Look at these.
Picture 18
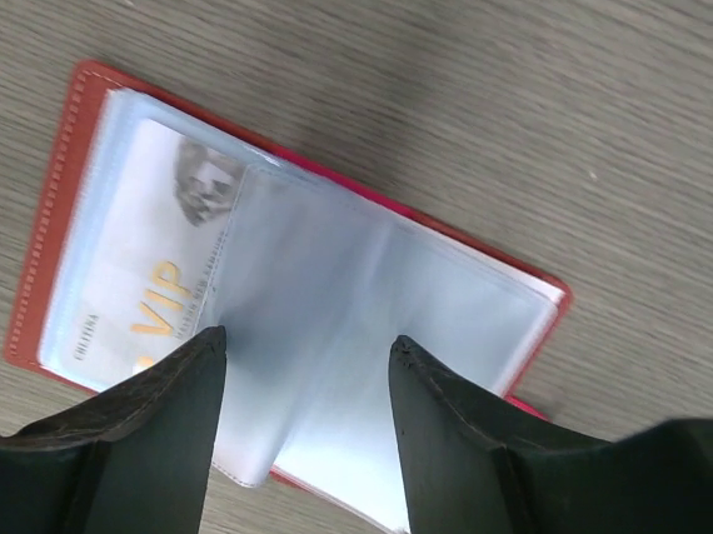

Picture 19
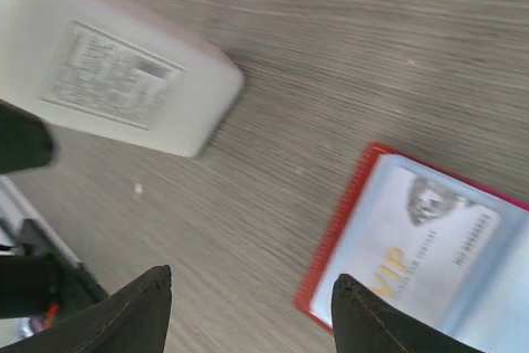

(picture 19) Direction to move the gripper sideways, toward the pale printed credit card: right.
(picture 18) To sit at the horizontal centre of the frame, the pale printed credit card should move right.
